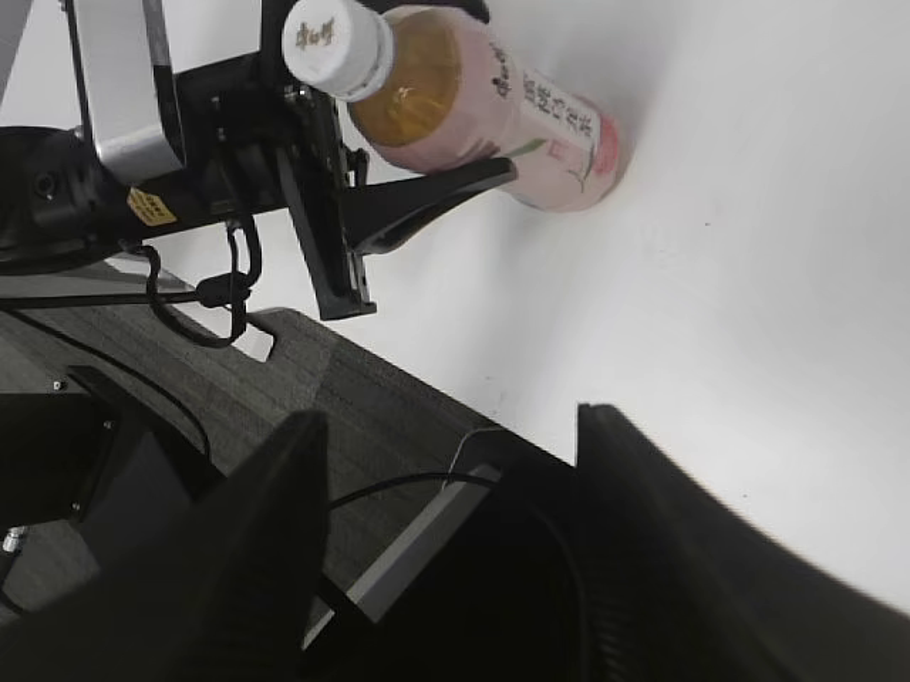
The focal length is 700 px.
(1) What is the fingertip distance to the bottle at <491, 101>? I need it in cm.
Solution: 20.0 cm, roughly.
